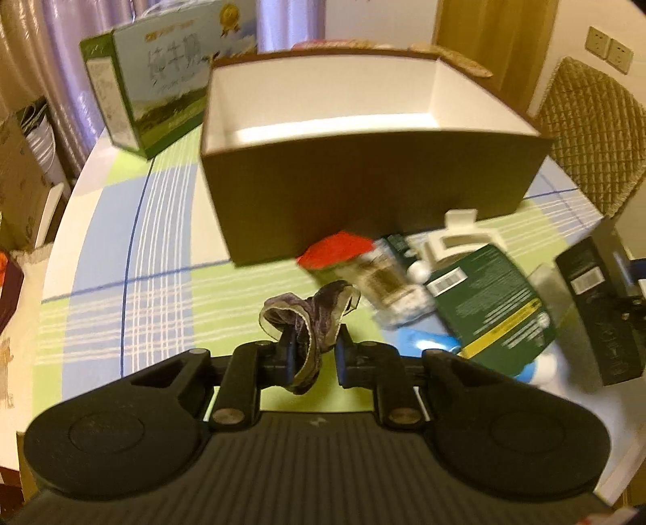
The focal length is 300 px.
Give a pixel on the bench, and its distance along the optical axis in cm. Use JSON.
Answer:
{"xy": [121, 250], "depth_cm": 27.5}

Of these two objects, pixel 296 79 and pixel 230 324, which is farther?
pixel 296 79

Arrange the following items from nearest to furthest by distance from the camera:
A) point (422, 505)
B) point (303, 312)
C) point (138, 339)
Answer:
point (422, 505)
point (303, 312)
point (138, 339)

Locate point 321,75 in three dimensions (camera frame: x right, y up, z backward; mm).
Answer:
(6, 254, -365)

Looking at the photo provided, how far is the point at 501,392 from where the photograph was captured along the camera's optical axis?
0.202 ft

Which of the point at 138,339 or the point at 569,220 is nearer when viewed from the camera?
the point at 138,339

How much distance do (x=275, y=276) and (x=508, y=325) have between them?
20.1cm

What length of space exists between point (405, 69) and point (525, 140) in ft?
0.800

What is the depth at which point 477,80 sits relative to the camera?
31.3 centimetres

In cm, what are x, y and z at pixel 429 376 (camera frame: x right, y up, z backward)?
(3.5, -3.8, -8.5)

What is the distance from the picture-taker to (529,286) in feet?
0.692

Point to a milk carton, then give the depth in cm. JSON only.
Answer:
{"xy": [162, 85], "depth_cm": 31.9}

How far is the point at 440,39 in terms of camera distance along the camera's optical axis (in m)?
0.548

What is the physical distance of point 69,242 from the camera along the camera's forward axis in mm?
278

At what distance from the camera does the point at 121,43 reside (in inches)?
8.93

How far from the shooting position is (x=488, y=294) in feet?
0.716

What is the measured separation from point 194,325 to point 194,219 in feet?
0.406

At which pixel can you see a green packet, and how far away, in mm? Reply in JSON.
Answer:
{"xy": [489, 307], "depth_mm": 212}

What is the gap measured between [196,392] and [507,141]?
28.9 centimetres

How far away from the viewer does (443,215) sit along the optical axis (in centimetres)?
28.3

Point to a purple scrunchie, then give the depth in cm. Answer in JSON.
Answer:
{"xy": [311, 319], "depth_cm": 13.2}

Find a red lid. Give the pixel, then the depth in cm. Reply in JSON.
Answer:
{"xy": [335, 250], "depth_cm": 22.5}
